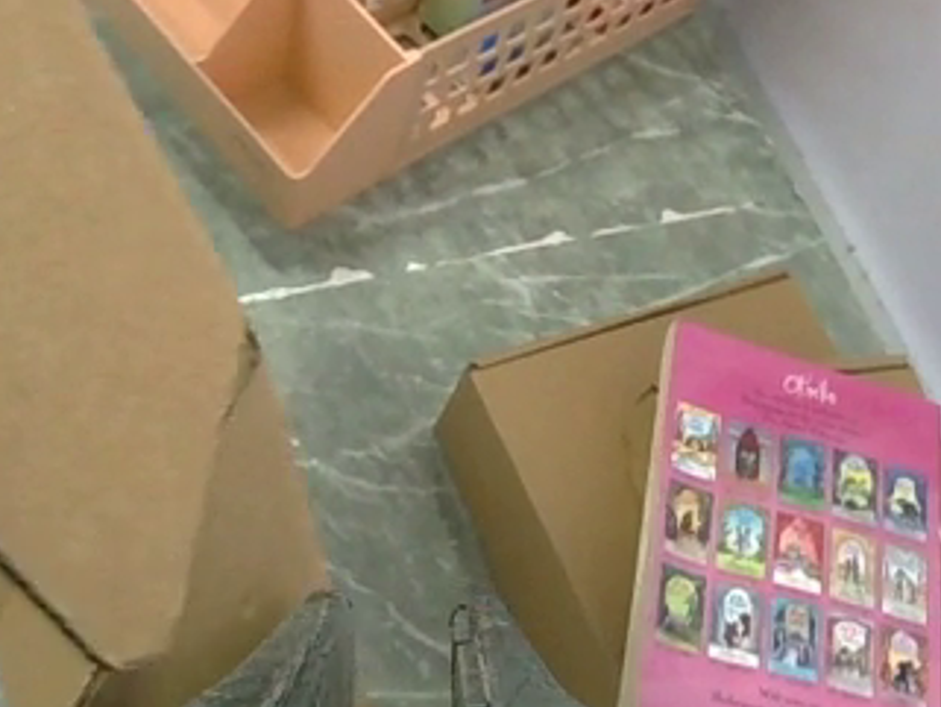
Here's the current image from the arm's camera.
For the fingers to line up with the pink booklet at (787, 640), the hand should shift 0.13m right.
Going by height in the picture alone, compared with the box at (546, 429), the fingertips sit lower.
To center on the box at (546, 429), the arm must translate right.
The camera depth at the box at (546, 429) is 0.50m.
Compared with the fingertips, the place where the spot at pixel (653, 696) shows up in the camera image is lower.
